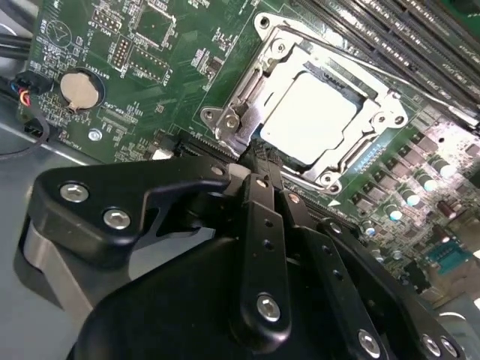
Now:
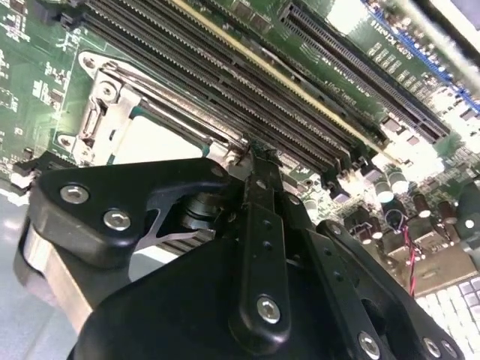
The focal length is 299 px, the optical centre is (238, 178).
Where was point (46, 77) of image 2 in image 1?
[212, 44]
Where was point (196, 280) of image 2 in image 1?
on the gripper
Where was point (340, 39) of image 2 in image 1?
out of view
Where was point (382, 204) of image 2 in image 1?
out of view
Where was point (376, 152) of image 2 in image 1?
out of view
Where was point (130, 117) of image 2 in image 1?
[294, 77]
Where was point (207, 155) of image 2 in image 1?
[359, 114]
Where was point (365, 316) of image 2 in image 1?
on the gripper
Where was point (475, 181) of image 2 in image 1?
out of view
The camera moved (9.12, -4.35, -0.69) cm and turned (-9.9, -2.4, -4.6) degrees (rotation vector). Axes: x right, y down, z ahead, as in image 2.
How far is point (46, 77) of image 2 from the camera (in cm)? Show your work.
Same point in image 1: (212, 44)
Lens distortion: small
Corrected for the turn = (212, 44) rotated by (9.9, 2.4, 4.6) degrees = (237, -25)
Shift in x = 237 - 46 = 191 px
Pixels from centre = 237 - 238 = -1 px
Depth = (focal length * move right - pixels from centre * move ahead) / shift = (299 * 9.12 - (-1) * (-0.69)) / 191 = (2726.88 - 0.69) / 191 = 2726.19 / 191 = 14.3 cm
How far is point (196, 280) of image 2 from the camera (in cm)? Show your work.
Same point in image 1: it moves with the camera, so can't triangulate
Depth by eye ≈ 6.9 cm
